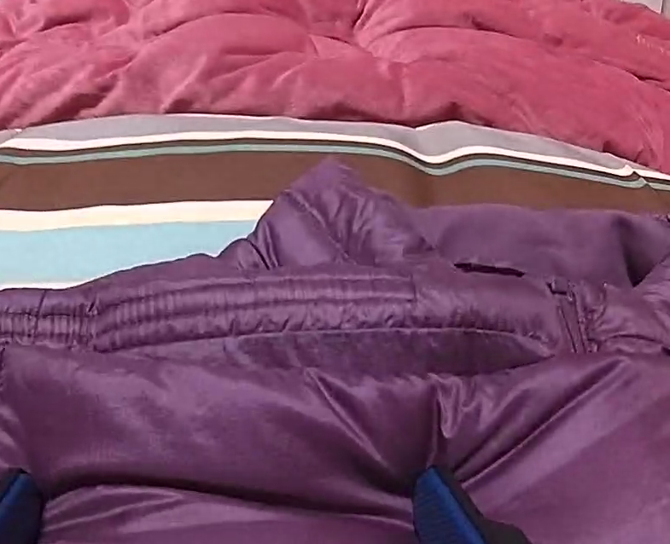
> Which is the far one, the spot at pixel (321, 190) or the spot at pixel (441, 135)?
spot at pixel (441, 135)
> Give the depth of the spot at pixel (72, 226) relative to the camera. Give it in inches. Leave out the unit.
8.5
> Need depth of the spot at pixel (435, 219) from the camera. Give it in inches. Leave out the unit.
7.8
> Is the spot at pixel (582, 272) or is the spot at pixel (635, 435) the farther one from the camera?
spot at pixel (582, 272)
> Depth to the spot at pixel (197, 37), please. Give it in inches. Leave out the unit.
17.7
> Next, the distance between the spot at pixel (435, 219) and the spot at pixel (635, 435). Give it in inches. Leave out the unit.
4.5
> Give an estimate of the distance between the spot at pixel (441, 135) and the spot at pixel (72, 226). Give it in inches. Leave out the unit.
8.8
